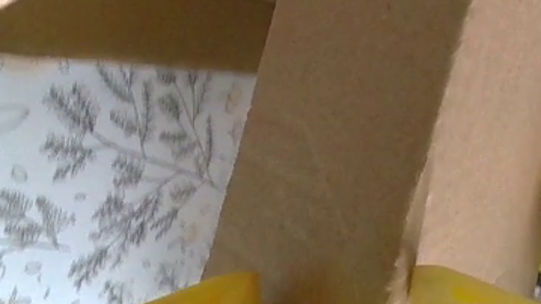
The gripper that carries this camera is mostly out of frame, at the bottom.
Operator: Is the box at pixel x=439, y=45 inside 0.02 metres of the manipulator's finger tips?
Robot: No.
